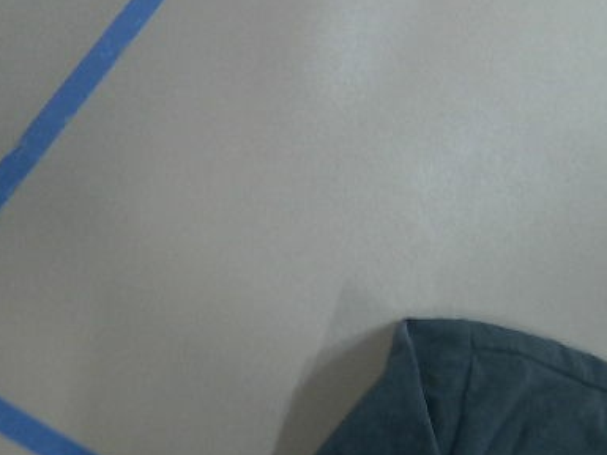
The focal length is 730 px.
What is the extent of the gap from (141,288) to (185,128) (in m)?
0.067

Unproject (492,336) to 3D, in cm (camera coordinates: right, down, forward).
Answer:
(8.4, 4.8, 32.3)

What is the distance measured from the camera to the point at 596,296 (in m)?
0.362

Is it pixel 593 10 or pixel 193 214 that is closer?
pixel 193 214

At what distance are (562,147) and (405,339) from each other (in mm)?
144

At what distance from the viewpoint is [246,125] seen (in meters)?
0.303

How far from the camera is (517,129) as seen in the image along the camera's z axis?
1.203ft

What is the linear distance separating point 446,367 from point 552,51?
184 mm

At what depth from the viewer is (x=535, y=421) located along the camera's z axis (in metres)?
0.324

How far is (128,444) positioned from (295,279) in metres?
0.091

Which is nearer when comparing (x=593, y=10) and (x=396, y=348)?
(x=396, y=348)

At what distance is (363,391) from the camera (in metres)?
0.296

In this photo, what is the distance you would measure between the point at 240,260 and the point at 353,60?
110mm

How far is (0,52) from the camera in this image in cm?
26.8

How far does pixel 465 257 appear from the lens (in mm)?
334

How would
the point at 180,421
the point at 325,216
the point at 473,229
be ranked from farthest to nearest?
the point at 473,229
the point at 325,216
the point at 180,421

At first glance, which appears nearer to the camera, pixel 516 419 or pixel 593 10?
pixel 516 419

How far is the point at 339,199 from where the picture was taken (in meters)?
0.314

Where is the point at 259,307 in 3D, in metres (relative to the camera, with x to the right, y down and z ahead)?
(-0.017, 0.032, 0.286)

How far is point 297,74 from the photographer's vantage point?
0.319 metres

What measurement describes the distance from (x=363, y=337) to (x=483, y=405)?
2.44 inches

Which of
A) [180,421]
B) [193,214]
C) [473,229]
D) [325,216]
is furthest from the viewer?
[473,229]

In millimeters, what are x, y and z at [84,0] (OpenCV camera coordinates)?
(-84, -87, 286)
